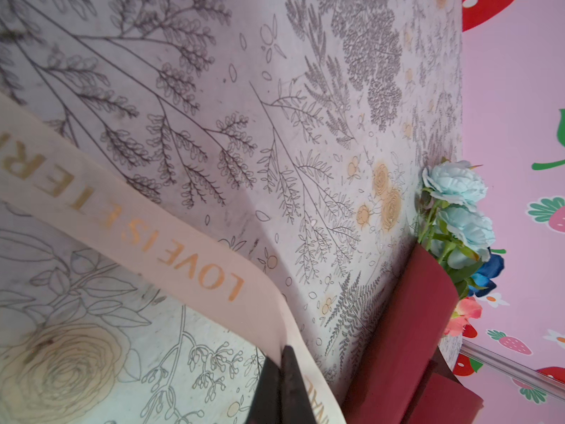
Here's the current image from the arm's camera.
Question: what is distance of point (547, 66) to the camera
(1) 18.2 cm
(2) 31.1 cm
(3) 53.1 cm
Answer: 2

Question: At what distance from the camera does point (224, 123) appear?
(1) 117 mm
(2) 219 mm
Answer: 1

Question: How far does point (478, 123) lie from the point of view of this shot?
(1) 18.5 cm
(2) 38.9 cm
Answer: 2

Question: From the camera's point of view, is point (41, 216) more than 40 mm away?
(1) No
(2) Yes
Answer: 2

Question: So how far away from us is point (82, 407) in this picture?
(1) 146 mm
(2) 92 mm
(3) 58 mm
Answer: 2

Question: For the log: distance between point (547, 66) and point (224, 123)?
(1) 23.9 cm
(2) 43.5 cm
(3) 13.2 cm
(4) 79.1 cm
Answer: 2

